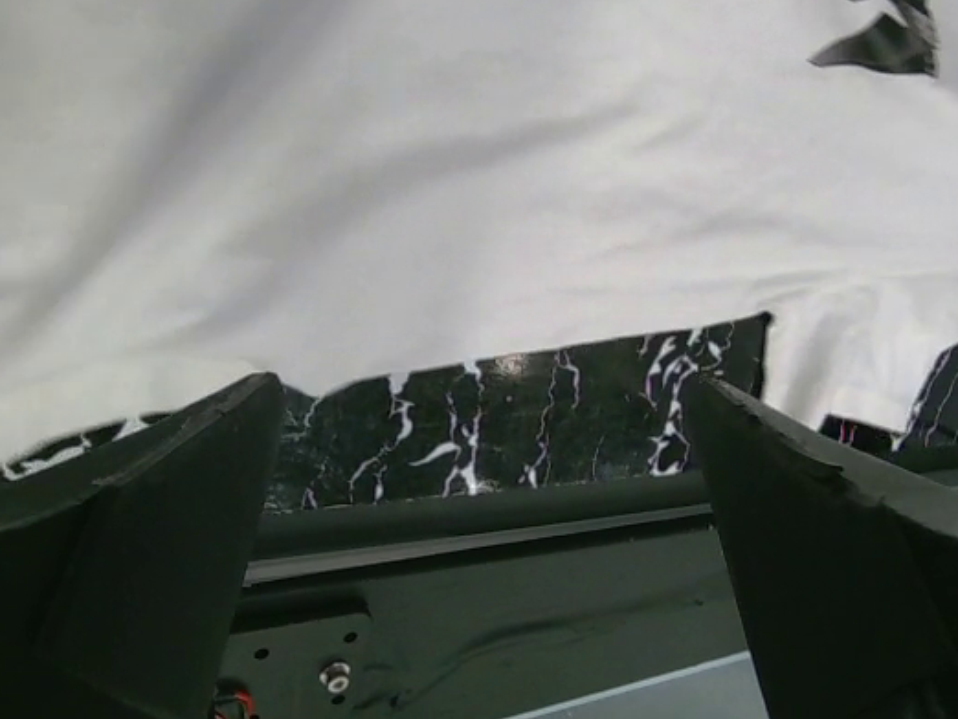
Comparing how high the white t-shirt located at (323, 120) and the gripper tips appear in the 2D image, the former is higher.
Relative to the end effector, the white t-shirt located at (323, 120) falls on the left.
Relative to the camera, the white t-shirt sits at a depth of 242 mm.
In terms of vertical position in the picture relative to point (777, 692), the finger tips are further up.
